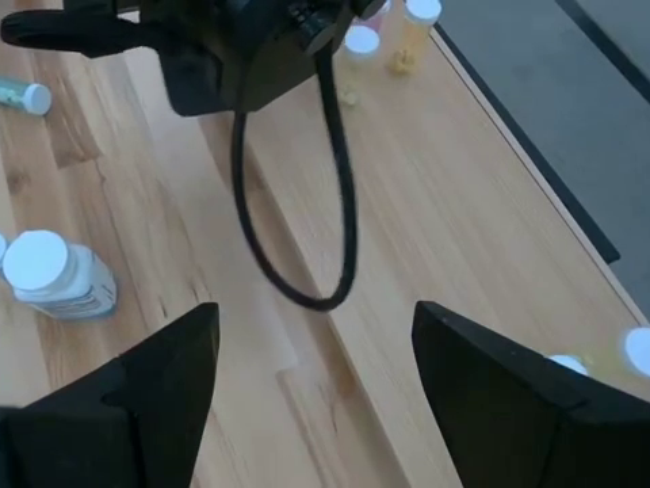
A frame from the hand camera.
1. Tell me: does a rightward step of the gripper take it away from the white cap at (x=646, y=347)? Reply YES or NO.
NO.
2. To bring the white cap at (x=646, y=347) to the white bottle at (x=57, y=273), is the motion to the right or to the left in the image?
left
3. The direction from the white bottle at (x=57, y=273) to the white cap at (x=646, y=347) in the image: down or up?
down
